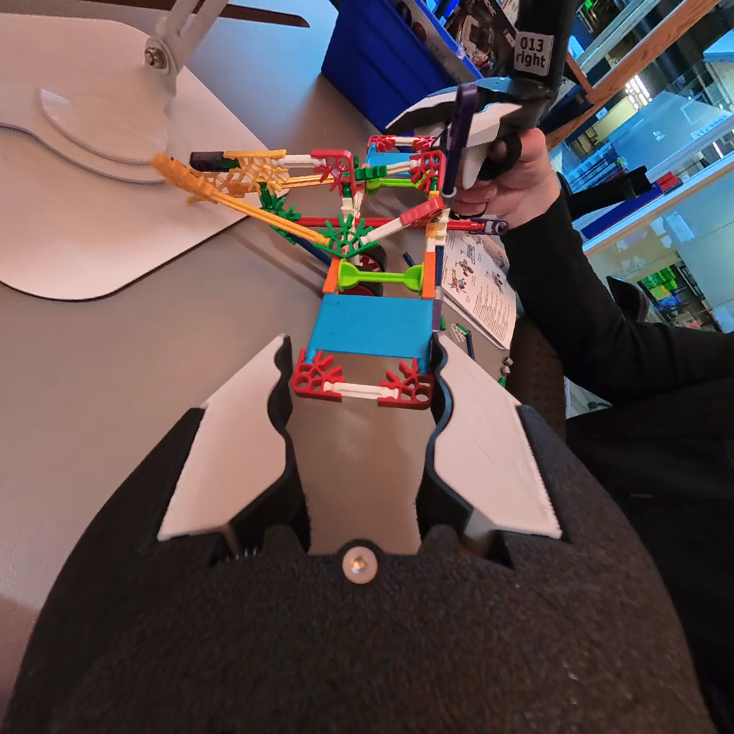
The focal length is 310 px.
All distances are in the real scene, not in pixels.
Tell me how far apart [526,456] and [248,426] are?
0.071 meters

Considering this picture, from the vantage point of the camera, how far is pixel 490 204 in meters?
0.371

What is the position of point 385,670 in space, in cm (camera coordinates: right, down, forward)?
(0.2, 4.0, 4.1)

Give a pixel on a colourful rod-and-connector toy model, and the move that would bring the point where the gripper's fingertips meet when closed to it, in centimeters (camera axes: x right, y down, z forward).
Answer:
(357,238), offset (-0.5, -5.8, 2.5)

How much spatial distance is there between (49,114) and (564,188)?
8.304ft

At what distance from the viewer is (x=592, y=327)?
0.405 meters

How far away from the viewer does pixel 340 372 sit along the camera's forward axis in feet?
0.471

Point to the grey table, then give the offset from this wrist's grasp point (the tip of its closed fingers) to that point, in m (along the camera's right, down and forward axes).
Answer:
(119,357), offset (-0.127, 0.011, 0.006)

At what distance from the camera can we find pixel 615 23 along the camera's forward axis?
380.7 cm

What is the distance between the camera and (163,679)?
40 millimetres

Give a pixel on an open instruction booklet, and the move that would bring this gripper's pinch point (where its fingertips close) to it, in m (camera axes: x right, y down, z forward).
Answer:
[484,289], offset (0.154, -0.085, 0.251)

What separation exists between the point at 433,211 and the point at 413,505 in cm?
19.8

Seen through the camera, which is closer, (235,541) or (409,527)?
(235,541)

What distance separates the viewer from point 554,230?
15.00 inches

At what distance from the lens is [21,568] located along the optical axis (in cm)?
11.4

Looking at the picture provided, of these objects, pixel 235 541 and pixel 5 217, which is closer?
pixel 235 541

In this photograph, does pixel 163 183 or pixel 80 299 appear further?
pixel 163 183

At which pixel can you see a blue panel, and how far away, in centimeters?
[373,325], 15.2 centimeters

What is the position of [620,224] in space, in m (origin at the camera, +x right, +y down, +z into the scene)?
(2.849, -1.595, 3.459)

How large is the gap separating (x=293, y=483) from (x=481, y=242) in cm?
48.2

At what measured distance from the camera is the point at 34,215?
15.7 cm
